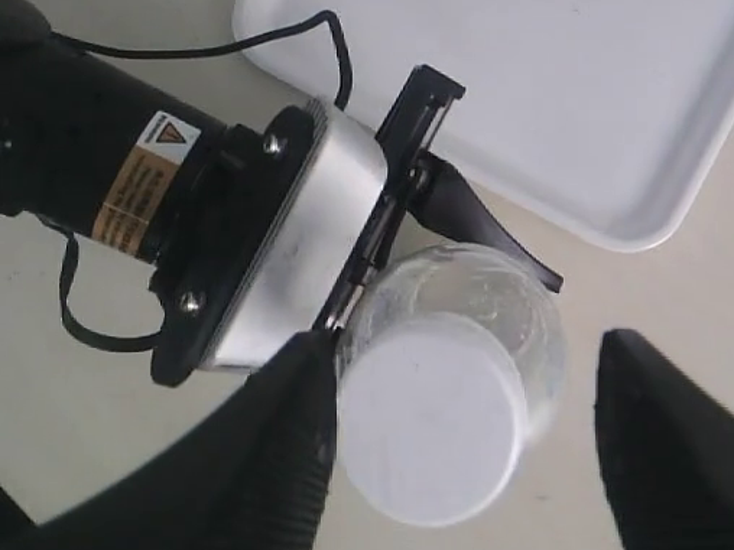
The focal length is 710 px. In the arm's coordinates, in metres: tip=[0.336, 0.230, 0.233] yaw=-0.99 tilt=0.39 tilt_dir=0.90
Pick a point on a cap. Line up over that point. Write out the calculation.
Cap: at (429, 416)
Spot straight below the gripper: (480, 355)
Error right in the picture ≈ -0.010 m
Error up in the picture ≈ -0.013 m
Picture right, in the arm's axes = (cos(yaw), sin(yaw)) = (cos(-0.99), sin(-0.99)) = (0.549, -0.836)
Picture up, in the arm's axes = (-sin(yaw), cos(yaw)) = (0.836, 0.549)
Move = error right × picture right + error up × picture up = -0.010 × (0.549, -0.836) + (-0.013) × (0.836, 0.549) = (-0.016, 0.001) m
Goal = tip + move = (0.336, 0.230) + (-0.016, 0.001) = (0.320, 0.231) m
Length of the move = √((-0.016)² + 0.001²) = 0.016 m
Lined up before moving (within 0.02 m)? 0.016 < 0.02, so yes
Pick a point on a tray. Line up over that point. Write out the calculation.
Tray: at (535, 28)
Spot straight below the gripper: (480, 355)
Error right in the picture ≈ 0.009 m
Error up in the picture ≈ 0.122 m
Picture right, in the arm's axes = (cos(yaw), sin(yaw)) = (cos(-0.99), sin(-0.99)) = (0.549, -0.836)
Picture up, in the arm's axes = (-sin(yaw), cos(yaw)) = (0.836, 0.549)
Move = error right × picture right + error up × picture up = 0.009 × (0.549, -0.836) + 0.122 × (0.836, 0.549) = (0.107, 0.059) m
Goal = tip + move = (0.336, 0.230) + (0.107, 0.059) = (0.443, 0.289) m
Length of the move = √(0.107² + 0.059²) = 0.122 m
Lined up before moving (within 0.02 m)? 0.122 ≥ 0.02, so no
